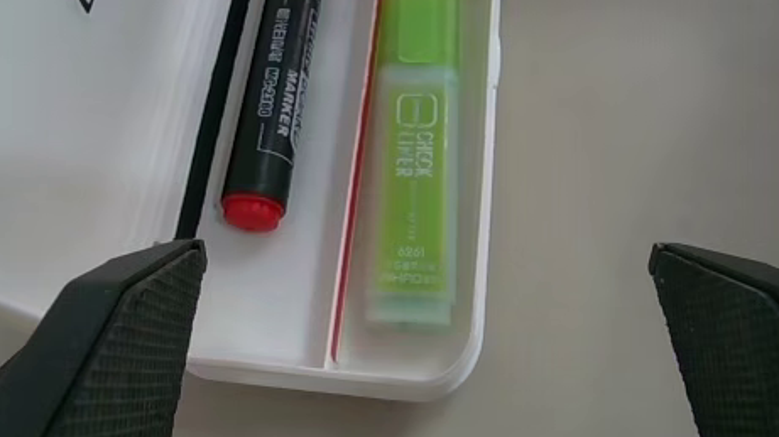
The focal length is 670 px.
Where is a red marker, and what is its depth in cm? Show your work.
Pixel: (279, 59)
Endpoints: (251, 57), (308, 67)
Apparent span = sqrt((308 - 251)^2 + (67 - 57)^2) = 58 px
Real span ≈ 1.7 cm
Depth = focal length * real span / apparent span = 670 * 1.7 / 58 = 19.6 cm
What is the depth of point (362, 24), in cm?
21.7
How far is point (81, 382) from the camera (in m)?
0.06
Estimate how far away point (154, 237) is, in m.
0.19
